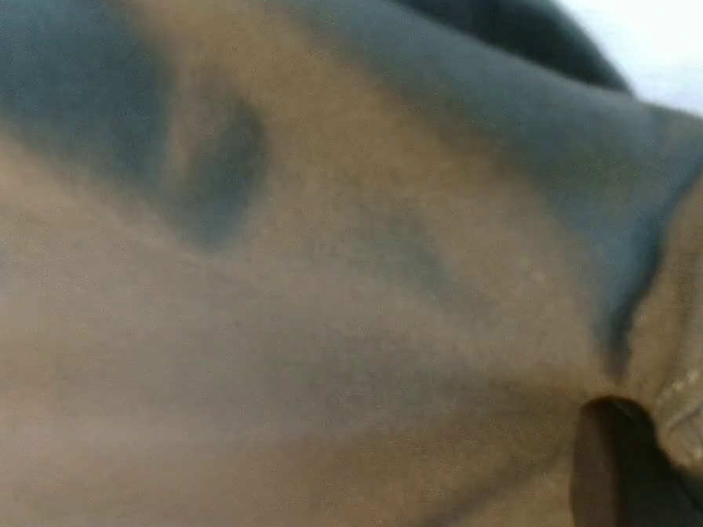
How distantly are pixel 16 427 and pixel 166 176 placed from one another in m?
0.069

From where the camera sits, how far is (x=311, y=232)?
0.130 metres

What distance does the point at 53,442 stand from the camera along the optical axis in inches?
6.23

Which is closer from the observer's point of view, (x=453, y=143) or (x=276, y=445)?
(x=453, y=143)

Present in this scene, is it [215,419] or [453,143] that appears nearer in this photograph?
[453,143]

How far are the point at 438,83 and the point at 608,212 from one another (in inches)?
1.40

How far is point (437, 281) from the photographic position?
12.7 centimetres

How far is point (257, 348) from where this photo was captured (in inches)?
5.57

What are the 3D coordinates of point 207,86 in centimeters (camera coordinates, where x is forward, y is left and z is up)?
(12.7, 2.5, 3.1)

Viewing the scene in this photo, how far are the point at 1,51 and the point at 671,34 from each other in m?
0.116

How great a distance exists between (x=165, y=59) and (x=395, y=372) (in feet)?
0.228

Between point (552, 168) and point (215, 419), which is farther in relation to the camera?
point (215, 419)

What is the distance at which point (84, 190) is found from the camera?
0.134 metres

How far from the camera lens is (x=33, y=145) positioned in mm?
131

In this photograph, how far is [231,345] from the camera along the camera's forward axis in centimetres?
14.3

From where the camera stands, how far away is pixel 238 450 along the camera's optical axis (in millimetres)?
151

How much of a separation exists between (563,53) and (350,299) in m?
0.058

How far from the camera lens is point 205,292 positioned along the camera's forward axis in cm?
13.9

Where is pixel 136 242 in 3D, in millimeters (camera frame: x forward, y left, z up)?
(138, 41, 4)

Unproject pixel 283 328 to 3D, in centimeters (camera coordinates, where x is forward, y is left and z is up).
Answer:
(13.8, 1.3, -1.3)
